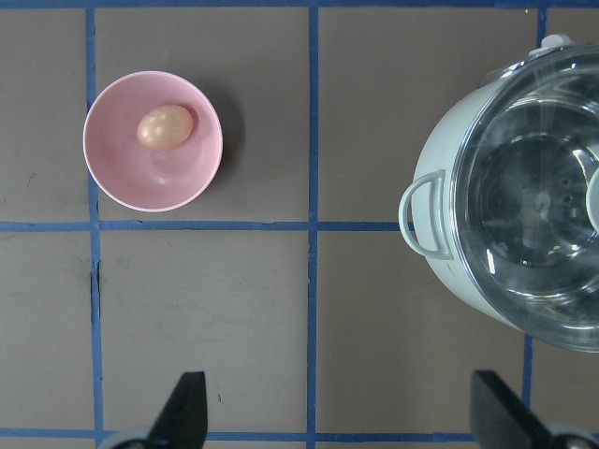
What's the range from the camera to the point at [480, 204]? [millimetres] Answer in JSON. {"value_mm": 428}
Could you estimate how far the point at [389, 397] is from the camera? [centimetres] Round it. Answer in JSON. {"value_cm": 48}
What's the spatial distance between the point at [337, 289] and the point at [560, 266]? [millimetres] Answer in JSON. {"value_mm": 221}
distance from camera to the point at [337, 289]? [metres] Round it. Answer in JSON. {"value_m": 0.48}
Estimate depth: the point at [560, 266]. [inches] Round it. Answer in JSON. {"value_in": 16}
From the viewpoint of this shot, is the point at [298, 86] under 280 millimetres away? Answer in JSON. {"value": false}
